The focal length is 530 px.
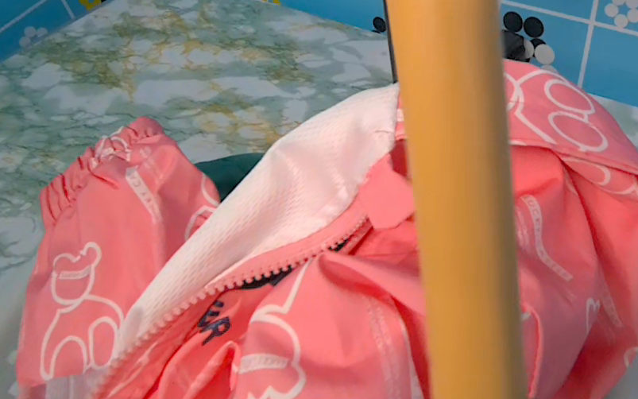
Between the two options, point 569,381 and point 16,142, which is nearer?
point 569,381

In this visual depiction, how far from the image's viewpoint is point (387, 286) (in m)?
0.176

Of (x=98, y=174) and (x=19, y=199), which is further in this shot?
(x=19, y=199)

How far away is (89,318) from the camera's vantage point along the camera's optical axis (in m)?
0.268

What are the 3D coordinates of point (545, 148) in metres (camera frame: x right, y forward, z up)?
(0.089, 0.193, 0.018)

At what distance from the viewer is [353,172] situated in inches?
8.27

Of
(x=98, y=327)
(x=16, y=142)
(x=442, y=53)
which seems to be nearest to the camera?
(x=442, y=53)

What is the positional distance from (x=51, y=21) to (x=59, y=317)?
2.293 feet

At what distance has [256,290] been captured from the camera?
0.221 meters

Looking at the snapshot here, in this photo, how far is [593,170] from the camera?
0.191 metres

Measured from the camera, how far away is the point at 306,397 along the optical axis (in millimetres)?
166

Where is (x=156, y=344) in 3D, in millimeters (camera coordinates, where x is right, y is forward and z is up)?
(-54, 226, -48)

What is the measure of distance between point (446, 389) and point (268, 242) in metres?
0.171

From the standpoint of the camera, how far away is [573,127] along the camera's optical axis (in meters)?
0.193

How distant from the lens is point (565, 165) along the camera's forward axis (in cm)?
19.8

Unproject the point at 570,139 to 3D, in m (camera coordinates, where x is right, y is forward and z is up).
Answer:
(0.098, 0.190, 0.021)

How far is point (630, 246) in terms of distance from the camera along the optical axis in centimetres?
21.0

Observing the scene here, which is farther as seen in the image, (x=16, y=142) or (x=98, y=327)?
(x=16, y=142)

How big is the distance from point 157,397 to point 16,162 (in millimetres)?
458

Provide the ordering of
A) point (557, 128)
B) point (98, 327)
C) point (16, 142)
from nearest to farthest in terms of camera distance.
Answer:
point (557, 128)
point (98, 327)
point (16, 142)

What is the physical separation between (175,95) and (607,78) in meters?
0.484

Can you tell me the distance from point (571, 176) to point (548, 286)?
0.047 metres

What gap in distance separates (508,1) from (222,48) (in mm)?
356
